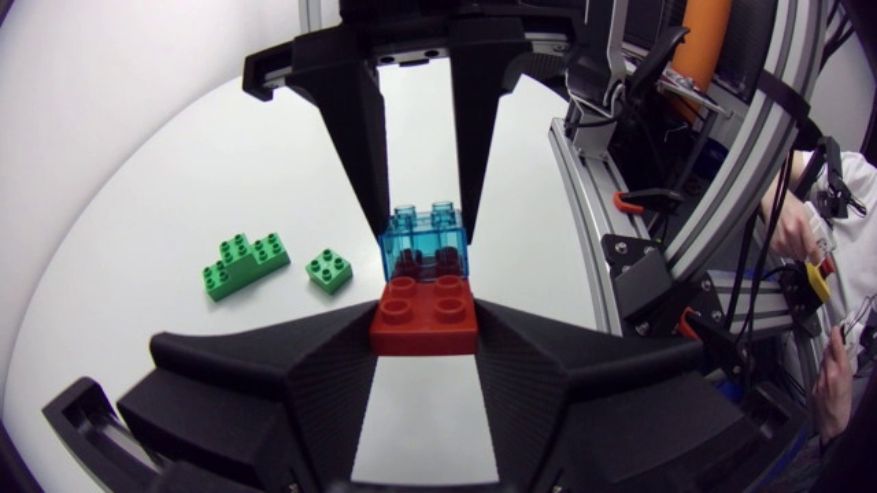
Is the small green brick near (x=326, y=269) small enough across to fit a 2 cm opening? Write 1 for yes and 0 for no. 0
Of the red brick near (x=426, y=314) and the blue brick near (x=422, y=244), which sits deeper in the scene? the blue brick
depth of the small green brick near (x=326, y=269) 27.0 cm
How much distance lies between the red brick near (x=426, y=314) and the blue brick near (x=422, y=244), point to point? 3.2 cm
